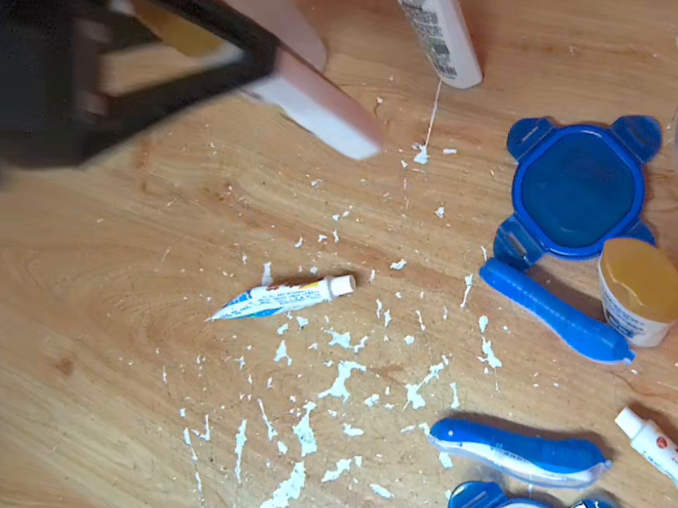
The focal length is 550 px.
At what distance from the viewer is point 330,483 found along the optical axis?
0.368 metres

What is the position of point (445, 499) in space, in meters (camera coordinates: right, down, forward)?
(0.066, 0.141, 0.330)

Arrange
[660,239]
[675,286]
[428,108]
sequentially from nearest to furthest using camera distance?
[675,286] → [660,239] → [428,108]

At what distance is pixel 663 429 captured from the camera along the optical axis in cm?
27.7

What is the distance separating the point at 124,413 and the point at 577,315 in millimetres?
334

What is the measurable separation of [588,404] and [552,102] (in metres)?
0.194

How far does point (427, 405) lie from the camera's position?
350 mm

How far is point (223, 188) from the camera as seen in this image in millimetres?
472

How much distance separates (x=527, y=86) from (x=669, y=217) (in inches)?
5.27

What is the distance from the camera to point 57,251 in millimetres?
531

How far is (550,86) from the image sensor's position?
36.5 centimetres

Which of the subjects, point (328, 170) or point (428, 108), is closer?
point (428, 108)

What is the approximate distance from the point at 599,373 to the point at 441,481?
0.381 feet

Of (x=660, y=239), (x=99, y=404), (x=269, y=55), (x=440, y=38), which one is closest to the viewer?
(x=269, y=55)

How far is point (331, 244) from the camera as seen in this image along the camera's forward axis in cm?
41.4

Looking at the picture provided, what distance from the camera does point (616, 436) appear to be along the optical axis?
0.290 meters

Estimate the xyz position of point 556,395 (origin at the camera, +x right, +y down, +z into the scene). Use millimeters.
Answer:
(132, 81, 312)

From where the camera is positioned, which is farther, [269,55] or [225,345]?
[225,345]

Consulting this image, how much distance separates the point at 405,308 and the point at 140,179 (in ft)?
0.841

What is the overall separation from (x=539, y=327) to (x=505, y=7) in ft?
0.744

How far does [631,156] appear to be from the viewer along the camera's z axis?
1.041 ft

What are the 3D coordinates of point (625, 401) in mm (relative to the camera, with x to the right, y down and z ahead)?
(168, 82, 292)

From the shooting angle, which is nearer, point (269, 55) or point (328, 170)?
point (269, 55)
